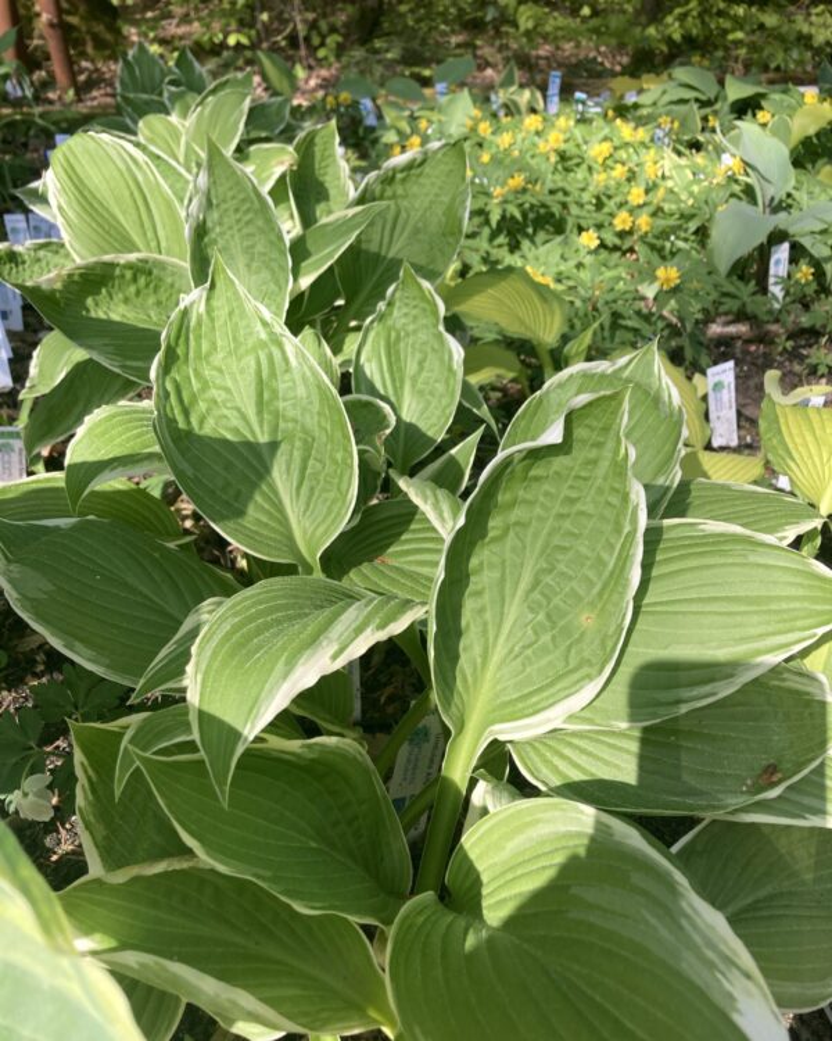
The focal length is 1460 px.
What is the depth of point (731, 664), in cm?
67.4
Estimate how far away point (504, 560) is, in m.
0.681
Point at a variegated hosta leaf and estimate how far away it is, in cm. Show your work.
Position in the image: (538, 580)
Endpoints: (472, 761), (608, 394)
Span in pixels = √((608 − 472)² + (761 − 394)²) = 391 px
Physical span ≈ 18.0 cm
Distance = focal length × physical span / span in pixels = 1460 × 18.0 / 391 = 67.2 cm
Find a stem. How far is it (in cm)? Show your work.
Position in the image: (445, 814)
Endpoints: (426, 891), (462, 734)
Span in pixels = √((462 − 426)² + (891 − 734)²) = 161 px
Physical span ≈ 7.8 cm
Distance = focal length × physical span / span in pixels = 1460 × 7.8 / 161 = 70.7 cm
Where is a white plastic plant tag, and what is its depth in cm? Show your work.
Position in the image: (418, 765)
Endpoints: (408, 837), (433, 712)
Span in pixels = √((433 − 408)² + (837 − 712)²) = 127 px
Physical span ≈ 7.3 cm
Distance = focal length × physical span / span in pixels = 1460 × 7.3 / 127 = 83.9 cm
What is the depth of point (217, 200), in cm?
91.4
